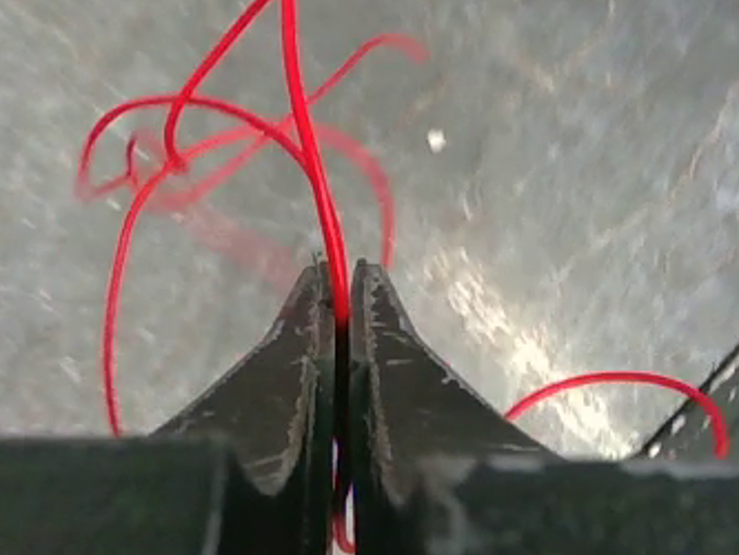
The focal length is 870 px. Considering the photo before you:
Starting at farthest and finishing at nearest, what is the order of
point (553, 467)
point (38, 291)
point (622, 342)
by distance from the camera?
point (622, 342) > point (38, 291) > point (553, 467)

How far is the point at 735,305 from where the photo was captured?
1.229 feet

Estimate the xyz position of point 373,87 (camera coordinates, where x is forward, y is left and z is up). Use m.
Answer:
(0.365, -0.002, 0.081)

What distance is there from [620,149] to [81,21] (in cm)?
23.7

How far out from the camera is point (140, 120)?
1.161 ft

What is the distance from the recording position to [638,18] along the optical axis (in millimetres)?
380

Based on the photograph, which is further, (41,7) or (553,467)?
(41,7)

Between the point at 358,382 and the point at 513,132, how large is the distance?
0.945 ft

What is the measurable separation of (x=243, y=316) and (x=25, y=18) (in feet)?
0.51

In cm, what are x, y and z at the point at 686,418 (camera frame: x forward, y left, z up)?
(36.8, -13.1, -5.7)

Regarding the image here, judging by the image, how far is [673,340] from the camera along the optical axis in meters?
0.37

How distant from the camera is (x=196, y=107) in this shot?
1.170 ft

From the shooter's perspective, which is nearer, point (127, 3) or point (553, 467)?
point (553, 467)

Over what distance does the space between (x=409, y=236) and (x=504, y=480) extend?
329 mm

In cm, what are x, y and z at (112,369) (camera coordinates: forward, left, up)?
(34.7, 10.1, -3.6)

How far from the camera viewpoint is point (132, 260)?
35.0 centimetres

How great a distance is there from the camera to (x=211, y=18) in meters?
0.36

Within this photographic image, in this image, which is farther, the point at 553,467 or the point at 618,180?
the point at 618,180

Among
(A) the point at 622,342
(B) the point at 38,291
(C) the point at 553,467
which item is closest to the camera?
(C) the point at 553,467

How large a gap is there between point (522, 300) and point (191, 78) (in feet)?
0.55

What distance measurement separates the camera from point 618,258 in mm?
371

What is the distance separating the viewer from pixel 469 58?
1.215 feet

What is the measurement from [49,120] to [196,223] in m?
0.07
